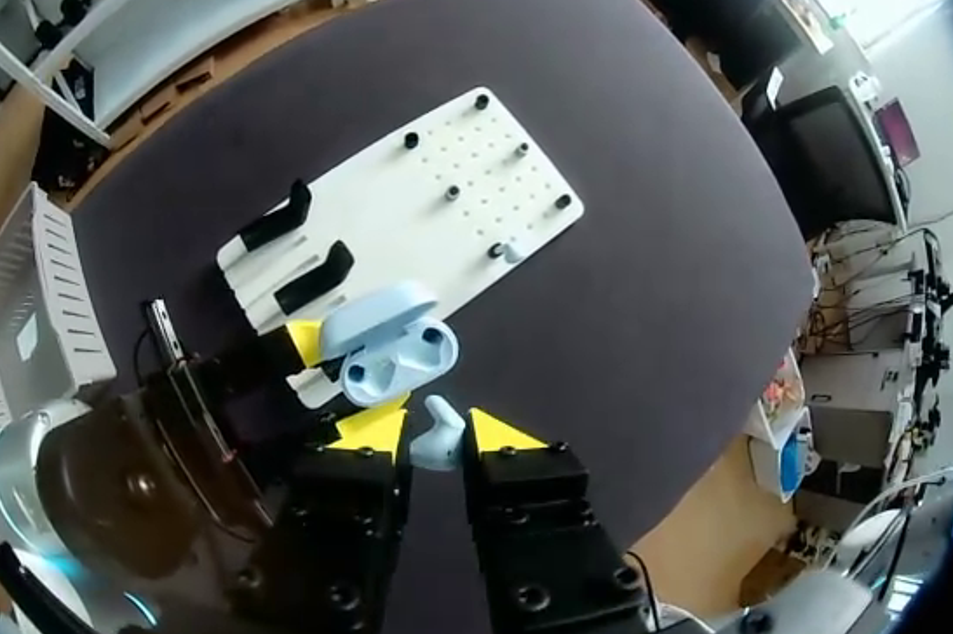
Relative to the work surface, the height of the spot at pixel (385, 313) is 0.167 m.
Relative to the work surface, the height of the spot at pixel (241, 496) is 0.145 m.
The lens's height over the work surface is 0.298 m.
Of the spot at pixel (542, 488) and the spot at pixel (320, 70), the spot at pixel (542, 488) is higher.
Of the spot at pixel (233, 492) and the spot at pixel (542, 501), the spot at pixel (233, 492) is lower.
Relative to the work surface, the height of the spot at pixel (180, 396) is 0.158 m.
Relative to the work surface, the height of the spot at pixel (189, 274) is 0.000 m.
